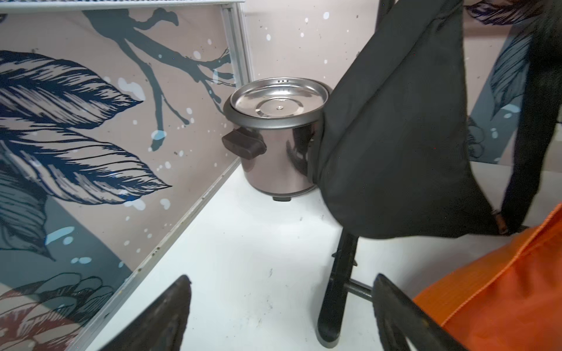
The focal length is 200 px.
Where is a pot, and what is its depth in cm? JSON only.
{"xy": [262, 148], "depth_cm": 31.4}
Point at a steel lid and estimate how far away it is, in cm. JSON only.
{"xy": [272, 103], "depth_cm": 38.5}
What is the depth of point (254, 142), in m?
0.308
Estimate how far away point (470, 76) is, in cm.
40.6
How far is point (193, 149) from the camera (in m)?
0.463
